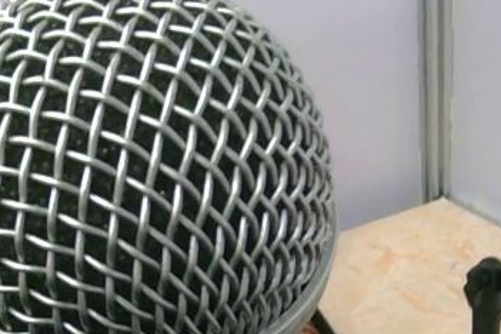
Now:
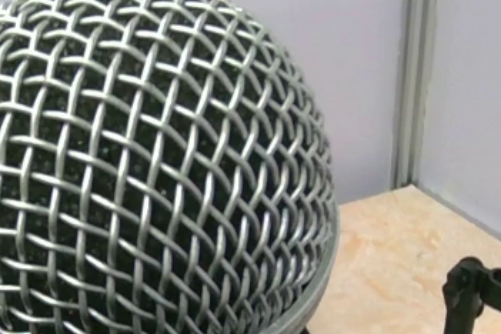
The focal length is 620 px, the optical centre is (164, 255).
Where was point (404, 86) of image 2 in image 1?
[427, 101]
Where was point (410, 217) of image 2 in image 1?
[443, 229]
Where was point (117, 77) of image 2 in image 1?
moved
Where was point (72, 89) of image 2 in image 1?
moved
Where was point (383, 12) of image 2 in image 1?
[399, 32]
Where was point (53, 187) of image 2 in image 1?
moved
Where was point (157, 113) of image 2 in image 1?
moved
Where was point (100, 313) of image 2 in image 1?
moved
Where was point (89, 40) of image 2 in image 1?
moved
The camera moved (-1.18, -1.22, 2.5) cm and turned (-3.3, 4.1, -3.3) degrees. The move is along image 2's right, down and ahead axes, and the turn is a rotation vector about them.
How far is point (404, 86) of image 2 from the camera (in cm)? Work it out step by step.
Same point in image 1: (427, 101)
Lens distortion: small
Without the rotation = (427, 101) rotated by (3.3, -4.1, 3.3) degrees = (389, 81)
Parallax in x = 389 - 404 = -15 px
Pixels from centre = 389 - 164 = 225 px
Depth = (focal length * move right - pixels from centre * move ahead) / parallax = (620 * (-1.18) - 225 * 2.5) / (-15) = (-731.6 - 562.5) / (-15) = -1294.1 / (-15) = 86.3 cm
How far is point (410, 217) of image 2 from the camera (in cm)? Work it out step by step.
Same point in image 1: (443, 229)
Lens distortion: small
Without the rotation = (443, 229) rotated by (3.3, -4.1, 3.3) degrees = (394, 209)
Parallax in x = 394 - 410 = -16 px
Pixels from centre = 394 - 164 = 230 px
Depth = (focal length * move right - pixels from centre * move ahead) / parallax = (620 * (-1.18) - 230 * 2.5) / (-16) = (-731.6 - 575) / (-16) = -1306.6 / (-16) = 81.7 cm
